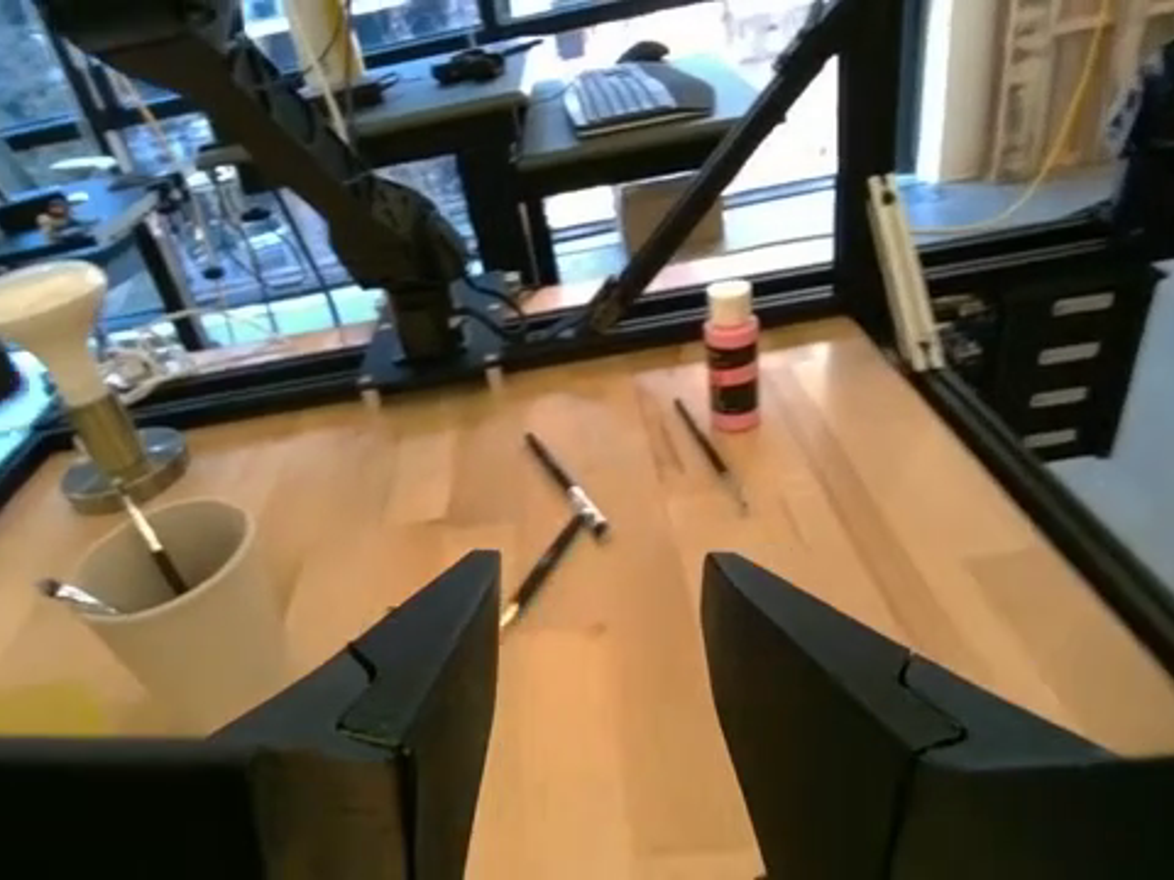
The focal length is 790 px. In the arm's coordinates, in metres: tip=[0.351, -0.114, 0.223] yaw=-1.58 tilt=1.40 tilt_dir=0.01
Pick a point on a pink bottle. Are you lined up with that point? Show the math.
Pink bottle: at (732, 326)
Where the gripper would land if it went straight down: below the picture
Offset right in the picture: about 0.103 m
Offset up in the picture: about 0.394 m
Picture right, in the arm's axes = (cos(yaw), sin(yaw)) = (cos(-1.58), sin(-1.58)) = (-0.009, -1.000)
Picture up, in the arm's axes = (-sin(yaw), cos(yaw)) = (1.000, -0.009)
Move = offset right * picture right + offset up * picture up = 0.103 * (-0.009, -1.000) + 0.394 * (1.000, -0.009) = (0.393, -0.107) m
New position = tip + move = (0.351, -0.114) + (0.393, -0.107) = (0.744, -0.221) m
Distance to move = sqrt(0.393^2 + (-0.107)^2) = 0.407 m
Lined up (within 0.02 m)? 0.407 >= 0.02, so no
